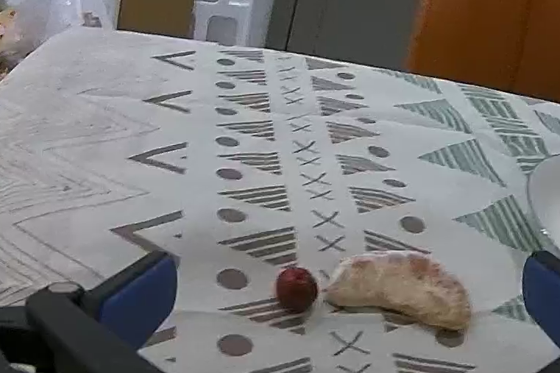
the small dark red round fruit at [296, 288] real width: 2.5 cm
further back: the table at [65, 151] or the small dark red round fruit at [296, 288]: The table
